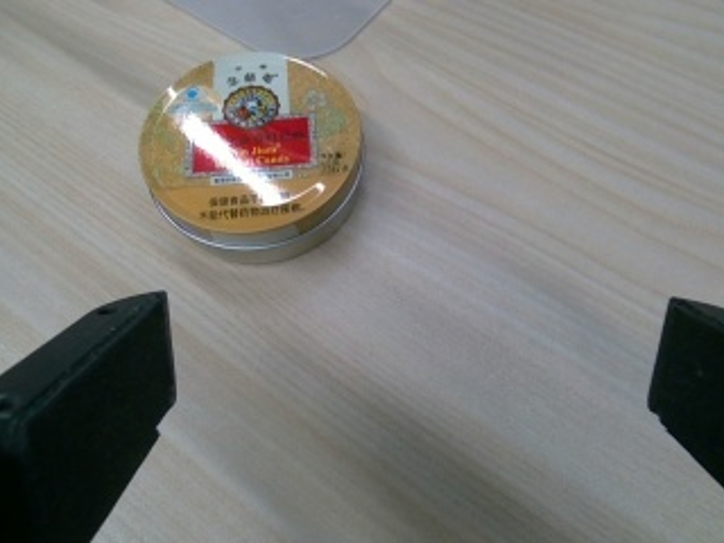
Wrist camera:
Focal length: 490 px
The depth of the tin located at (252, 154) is 150 mm.
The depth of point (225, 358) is 150 mm.
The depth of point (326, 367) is 149 mm.
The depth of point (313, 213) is 143 mm.
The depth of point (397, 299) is 157 mm.
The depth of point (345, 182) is 147 mm.
